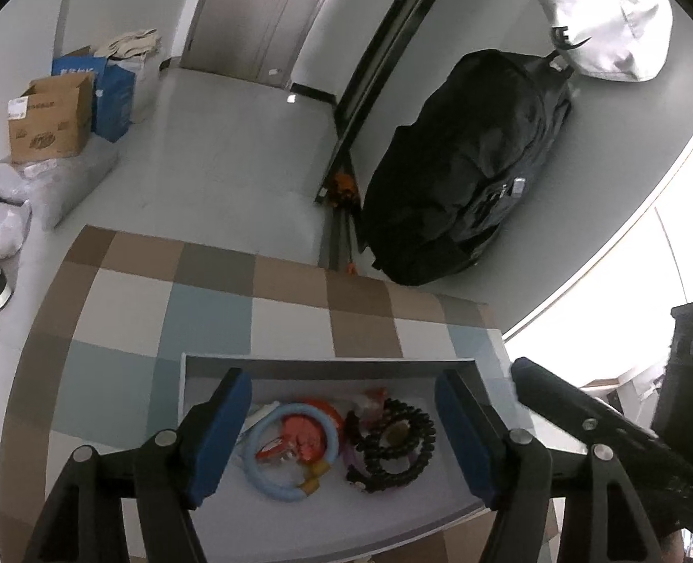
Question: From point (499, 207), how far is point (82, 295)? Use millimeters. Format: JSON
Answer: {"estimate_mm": 501}

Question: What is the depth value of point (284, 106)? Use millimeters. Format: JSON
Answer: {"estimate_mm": 1743}

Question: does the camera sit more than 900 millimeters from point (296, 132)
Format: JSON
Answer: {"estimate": true}

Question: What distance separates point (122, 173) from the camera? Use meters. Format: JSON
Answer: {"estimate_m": 0.817}

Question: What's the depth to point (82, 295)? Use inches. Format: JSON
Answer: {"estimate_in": 6.4}

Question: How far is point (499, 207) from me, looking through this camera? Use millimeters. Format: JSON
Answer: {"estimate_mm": 418}

